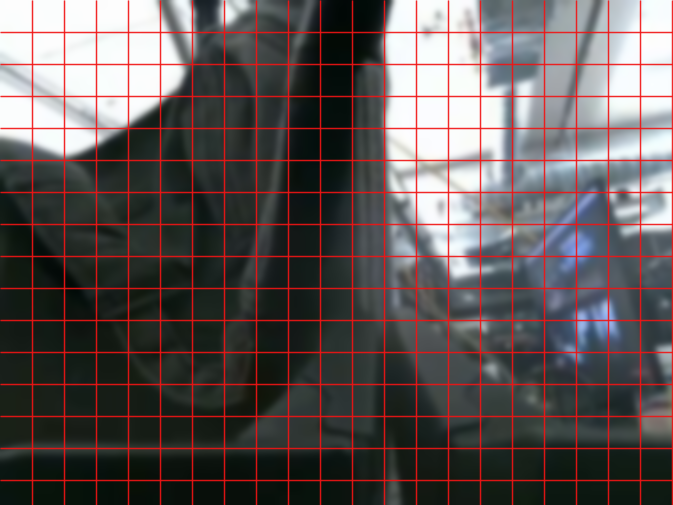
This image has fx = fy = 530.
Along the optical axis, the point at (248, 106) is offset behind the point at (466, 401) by 0.11 metres.
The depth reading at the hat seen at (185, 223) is 0.19 metres.
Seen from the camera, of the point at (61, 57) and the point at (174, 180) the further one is the point at (61, 57).
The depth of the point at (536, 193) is 4.29 metres.
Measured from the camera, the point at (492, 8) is 2.27 metres away.
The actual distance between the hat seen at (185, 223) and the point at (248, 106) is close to 0.05 metres.
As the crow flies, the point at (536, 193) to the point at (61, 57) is 3.51 metres.
